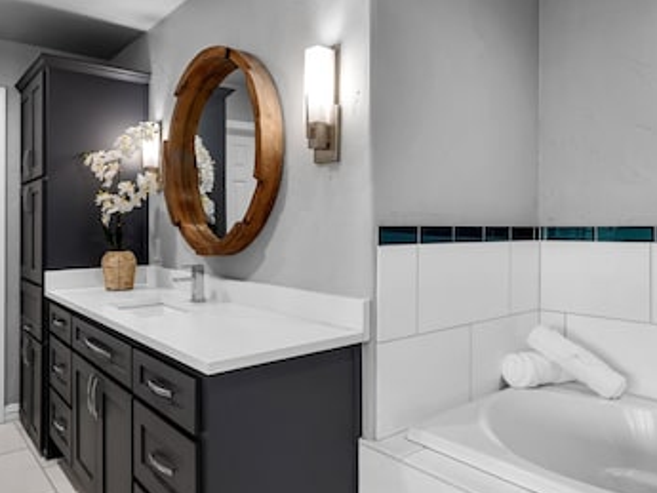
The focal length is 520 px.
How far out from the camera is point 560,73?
228 cm

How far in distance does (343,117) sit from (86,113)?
65.3 inches

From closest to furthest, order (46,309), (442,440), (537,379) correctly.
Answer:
(442,440), (537,379), (46,309)

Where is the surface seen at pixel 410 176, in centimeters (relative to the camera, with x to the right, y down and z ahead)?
(27, -24, 179)

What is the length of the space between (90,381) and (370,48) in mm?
1600

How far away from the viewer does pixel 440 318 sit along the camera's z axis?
6.24 feet

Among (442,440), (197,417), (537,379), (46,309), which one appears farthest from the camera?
(46,309)

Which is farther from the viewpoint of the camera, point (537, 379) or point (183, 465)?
point (537, 379)

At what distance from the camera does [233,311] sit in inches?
80.8

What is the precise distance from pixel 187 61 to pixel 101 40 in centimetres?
98

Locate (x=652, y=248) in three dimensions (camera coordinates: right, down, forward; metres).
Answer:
(1.19, 0.00, 2.06)

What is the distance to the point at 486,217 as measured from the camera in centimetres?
210

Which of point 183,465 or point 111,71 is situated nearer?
point 183,465

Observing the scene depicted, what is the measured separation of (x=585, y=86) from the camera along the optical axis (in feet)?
7.25

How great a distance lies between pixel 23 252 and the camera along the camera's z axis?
2.95 meters

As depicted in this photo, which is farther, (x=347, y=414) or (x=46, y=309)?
(x=46, y=309)

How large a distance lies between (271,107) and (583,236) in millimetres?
1377

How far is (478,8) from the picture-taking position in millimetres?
2045

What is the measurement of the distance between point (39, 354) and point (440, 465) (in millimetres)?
2136

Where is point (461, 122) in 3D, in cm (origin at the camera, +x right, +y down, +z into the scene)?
(49, -46, 199)

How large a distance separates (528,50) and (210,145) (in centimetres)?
143

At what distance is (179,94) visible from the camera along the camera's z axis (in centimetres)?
236

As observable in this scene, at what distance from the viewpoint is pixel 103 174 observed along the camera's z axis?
2.57 meters
